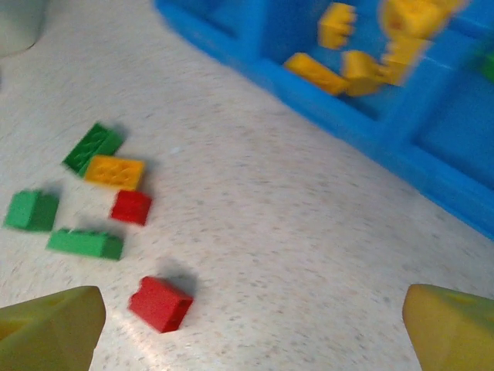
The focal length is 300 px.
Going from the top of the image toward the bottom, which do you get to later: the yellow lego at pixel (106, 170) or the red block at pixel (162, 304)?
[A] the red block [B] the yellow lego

[A]

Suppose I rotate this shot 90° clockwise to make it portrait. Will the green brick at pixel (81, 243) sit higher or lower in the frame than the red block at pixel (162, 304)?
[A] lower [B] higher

[B]

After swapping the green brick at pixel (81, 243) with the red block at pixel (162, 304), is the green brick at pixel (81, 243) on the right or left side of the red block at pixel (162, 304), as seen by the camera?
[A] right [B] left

[A]

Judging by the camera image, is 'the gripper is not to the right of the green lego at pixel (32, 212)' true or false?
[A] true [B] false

[B]

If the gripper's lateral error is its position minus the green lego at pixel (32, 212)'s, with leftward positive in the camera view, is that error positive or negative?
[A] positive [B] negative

[B]

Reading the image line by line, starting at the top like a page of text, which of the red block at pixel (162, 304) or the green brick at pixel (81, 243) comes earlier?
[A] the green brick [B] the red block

[A]

